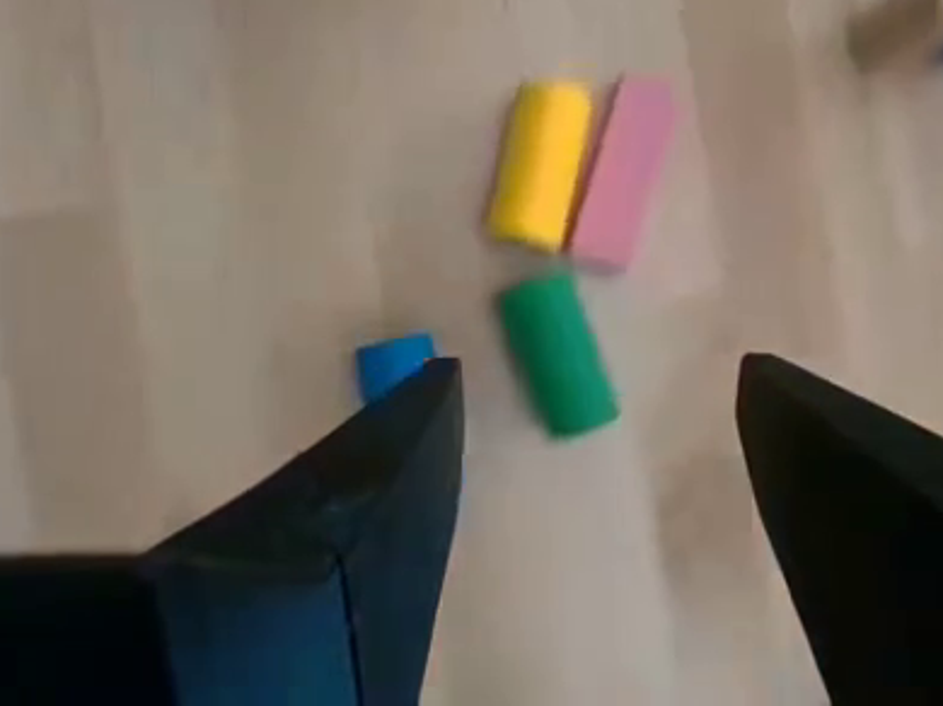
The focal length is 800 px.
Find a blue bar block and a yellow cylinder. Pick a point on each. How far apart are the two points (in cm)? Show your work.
Blue bar block: pixel (388, 359), depth ≈ 28.5 cm
Yellow cylinder: pixel (550, 124), depth ≈ 29.7 cm
Offset in the image plane ≈ 10.4 cm
Depth offset = 29.7 − 28.5 = 1.2 cm
Straight-line distance = √(offset in the image plane² + depth offset²) = √(10.4² + 1.2²) = 10.5 cm
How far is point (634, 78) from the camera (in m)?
0.33
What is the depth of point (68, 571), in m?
0.04
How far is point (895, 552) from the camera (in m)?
0.07
